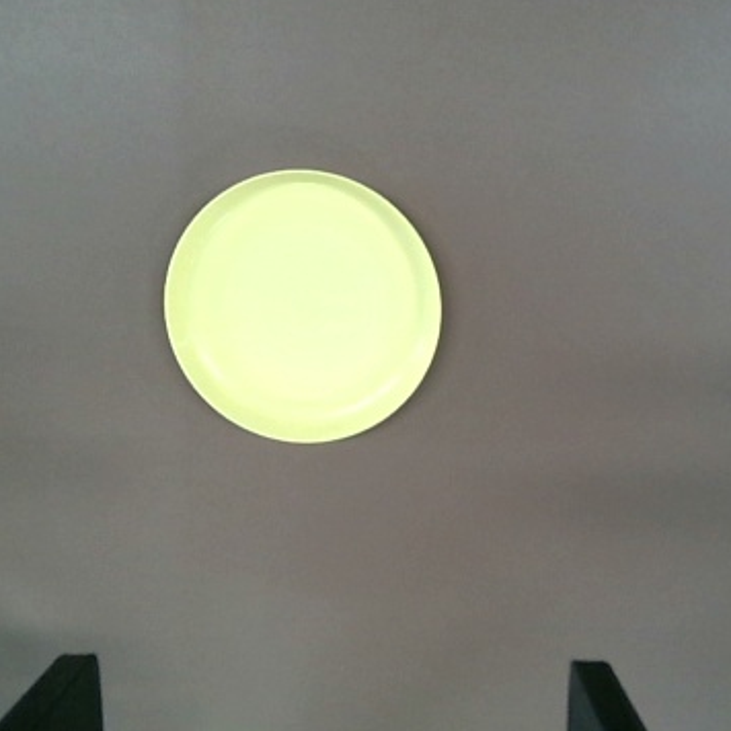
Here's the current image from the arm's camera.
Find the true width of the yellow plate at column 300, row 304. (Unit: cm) 19 cm
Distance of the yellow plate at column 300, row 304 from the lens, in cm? 54 cm
